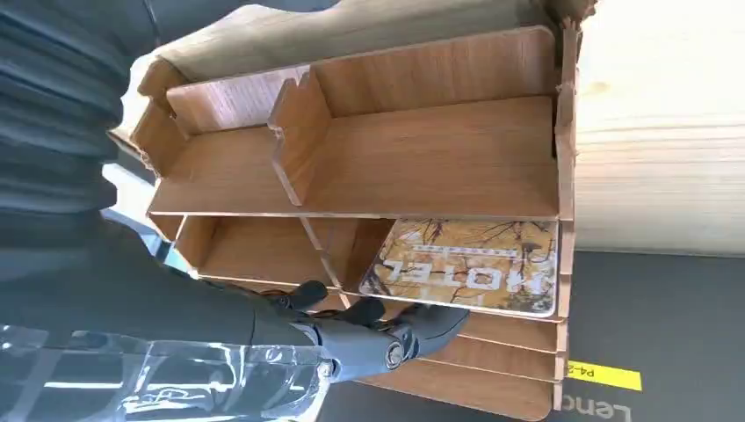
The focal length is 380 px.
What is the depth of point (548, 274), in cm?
9.8
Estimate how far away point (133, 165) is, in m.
0.31
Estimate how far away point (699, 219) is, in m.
0.24
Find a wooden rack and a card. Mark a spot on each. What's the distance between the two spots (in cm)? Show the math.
Wooden rack: at (423, 158), depth ~ 14.2 cm
Card: at (466, 265), depth ~ 10.9 cm
Gap in the image plane ~ 3.6 cm
Depth gap = 14.2 - 10.9 = 3.3 cm
Total distance = sqrt(gap in the image plane**2 + depth gap**2) = sqrt(3.6**2 + 3.3**2) = 4.9 cm
